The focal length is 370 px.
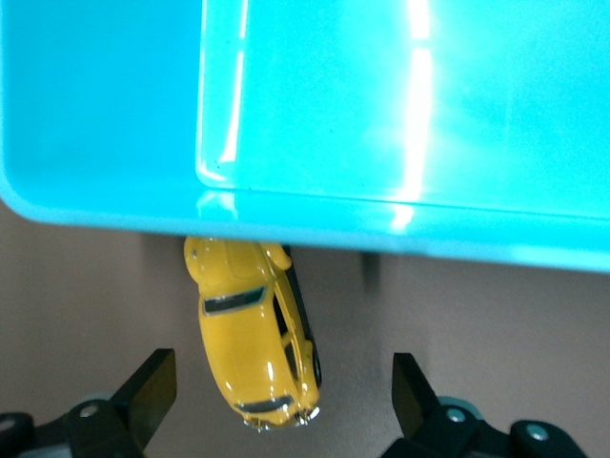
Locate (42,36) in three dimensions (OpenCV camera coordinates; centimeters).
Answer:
(-6.8, -5.0, 9.4)

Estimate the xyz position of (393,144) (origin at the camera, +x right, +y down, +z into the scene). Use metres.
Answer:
(0.041, -0.043, 0.179)

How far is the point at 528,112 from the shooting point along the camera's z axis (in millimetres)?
172

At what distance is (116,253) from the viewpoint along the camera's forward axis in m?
0.20

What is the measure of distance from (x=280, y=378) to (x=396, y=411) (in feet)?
0.17

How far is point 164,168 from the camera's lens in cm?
15.7

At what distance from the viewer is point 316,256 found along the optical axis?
0.625 ft

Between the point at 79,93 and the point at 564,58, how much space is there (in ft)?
0.66

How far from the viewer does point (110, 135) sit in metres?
0.12

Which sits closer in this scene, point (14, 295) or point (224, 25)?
point (224, 25)

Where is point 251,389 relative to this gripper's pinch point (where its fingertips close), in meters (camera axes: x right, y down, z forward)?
(-0.015, 0.008, 0.002)

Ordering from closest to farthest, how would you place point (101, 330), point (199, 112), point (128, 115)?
1. point (128, 115)
2. point (199, 112)
3. point (101, 330)

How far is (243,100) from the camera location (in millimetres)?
184

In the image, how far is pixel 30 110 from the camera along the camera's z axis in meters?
0.09

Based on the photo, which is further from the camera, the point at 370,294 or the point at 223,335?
the point at 370,294

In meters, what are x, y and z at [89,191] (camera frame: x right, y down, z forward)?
(-0.065, -0.012, 0.109)

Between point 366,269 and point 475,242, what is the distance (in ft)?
0.33

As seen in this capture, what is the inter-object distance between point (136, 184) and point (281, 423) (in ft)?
0.42

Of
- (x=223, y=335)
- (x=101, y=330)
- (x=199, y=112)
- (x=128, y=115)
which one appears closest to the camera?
(x=128, y=115)

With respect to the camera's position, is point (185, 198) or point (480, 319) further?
point (480, 319)

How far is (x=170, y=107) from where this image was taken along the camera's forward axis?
15.9 centimetres

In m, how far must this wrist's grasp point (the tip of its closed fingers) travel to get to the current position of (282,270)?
0.05

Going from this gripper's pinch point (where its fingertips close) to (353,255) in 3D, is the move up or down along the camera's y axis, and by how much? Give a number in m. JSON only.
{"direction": "up", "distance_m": 0.051}

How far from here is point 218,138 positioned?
187 mm

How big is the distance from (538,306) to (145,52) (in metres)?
0.21

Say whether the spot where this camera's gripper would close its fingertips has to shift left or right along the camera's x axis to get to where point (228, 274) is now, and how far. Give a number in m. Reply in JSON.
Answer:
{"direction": "left", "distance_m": 0.027}

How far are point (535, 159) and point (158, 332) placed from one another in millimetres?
213
